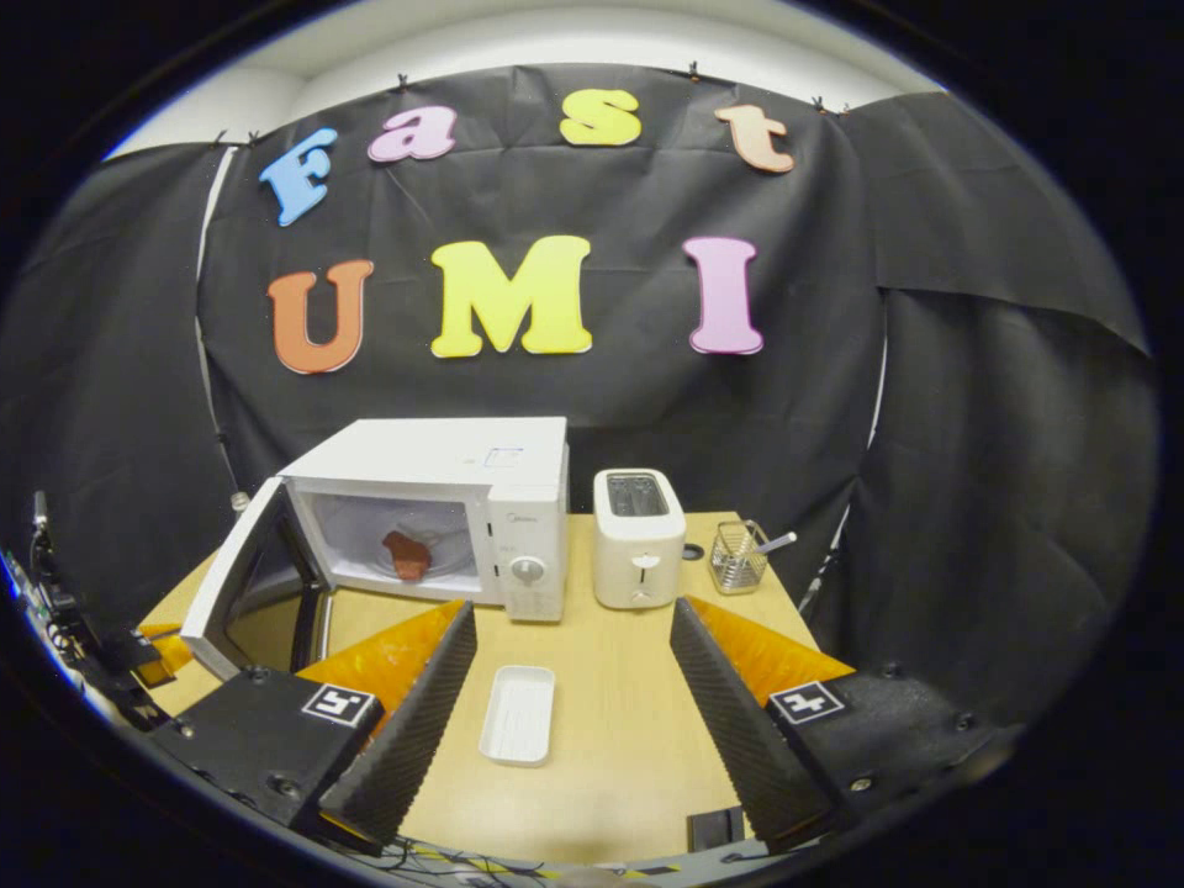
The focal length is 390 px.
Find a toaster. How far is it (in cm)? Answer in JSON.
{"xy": [638, 540], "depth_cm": 50.0}
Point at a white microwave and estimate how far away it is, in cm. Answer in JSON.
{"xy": [463, 485], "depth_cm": 45.6}
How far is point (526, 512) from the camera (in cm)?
44.0
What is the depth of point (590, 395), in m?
0.854
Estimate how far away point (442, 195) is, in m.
0.709
